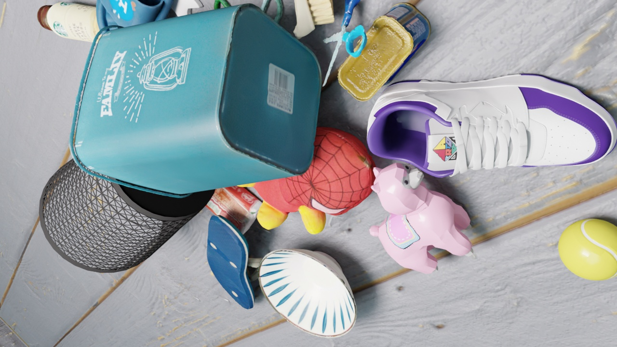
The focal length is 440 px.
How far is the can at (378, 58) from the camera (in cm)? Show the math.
Edges: (418, 9), (346, 90)
Real size across the view ≈ 11.8 cm
Size in pixels = √((418 − 346)² + (90 − 9)²) = 108 px
Depth = focal length × real size / size in pixels = 440 × 11.8 / 108 = 48.1 cm
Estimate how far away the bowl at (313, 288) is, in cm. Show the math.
Edges: (263, 293), (352, 293)
Real size across the view ≈ 14.6 cm
Size in pixels = 352 − 263 = 89 px
Depth = focal length × real size / size in pixels = 440 × 14.6 / 89 = 72.2 cm
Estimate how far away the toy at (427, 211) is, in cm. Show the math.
Edges: (374, 183), (471, 253)
Real size across the view ≈ 14.8 cm
Size in pixels = √((471 − 374)² + (253 − 183)²) = 120 px
Depth = focal length × real size / size in pixels = 440 × 14.8 / 120 = 54.3 cm
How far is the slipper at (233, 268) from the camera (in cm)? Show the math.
Edges: (224, 217), (234, 300)
Real size across the view ≈ 15.0 cm
Size in pixels = √((234 − 224)² + (300 − 217)²) = 84 px
Depth = focal length × real size / size in pixels = 440 × 15.0 / 84 = 78.6 cm
